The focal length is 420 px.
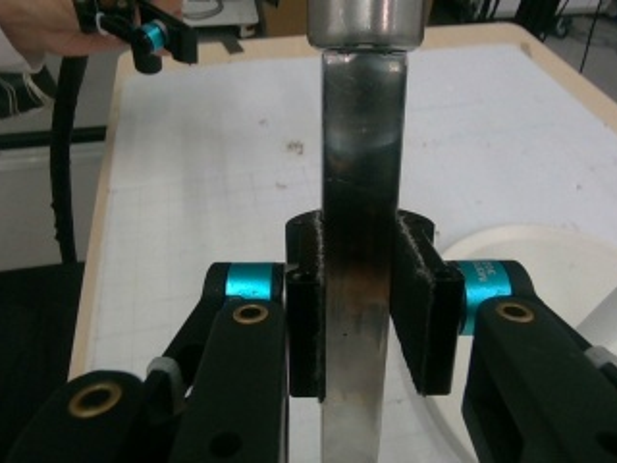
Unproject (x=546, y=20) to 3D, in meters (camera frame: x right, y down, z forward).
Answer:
(0.721, -0.640, 1.252)

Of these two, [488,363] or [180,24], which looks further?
[180,24]

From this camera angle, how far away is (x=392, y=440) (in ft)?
0.76

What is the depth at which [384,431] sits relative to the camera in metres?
0.24

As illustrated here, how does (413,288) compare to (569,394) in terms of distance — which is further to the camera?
(413,288)

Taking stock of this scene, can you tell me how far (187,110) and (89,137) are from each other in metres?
1.11

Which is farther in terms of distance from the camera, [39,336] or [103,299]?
[39,336]

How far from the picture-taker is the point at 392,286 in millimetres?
89

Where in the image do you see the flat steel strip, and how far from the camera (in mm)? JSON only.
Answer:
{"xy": [361, 280], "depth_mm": 87}

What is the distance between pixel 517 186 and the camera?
37.5cm

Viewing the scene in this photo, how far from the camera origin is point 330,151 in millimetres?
83

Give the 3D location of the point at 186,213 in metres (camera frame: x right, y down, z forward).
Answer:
(-0.100, -0.015, 0.344)

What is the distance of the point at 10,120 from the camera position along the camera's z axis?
1.46 metres

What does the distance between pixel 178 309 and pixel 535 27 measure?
1433 millimetres

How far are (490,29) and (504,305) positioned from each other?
0.68 metres

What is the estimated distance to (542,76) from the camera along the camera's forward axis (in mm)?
510

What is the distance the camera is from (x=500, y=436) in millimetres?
64

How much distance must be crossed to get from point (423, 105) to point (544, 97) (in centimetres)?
14.8
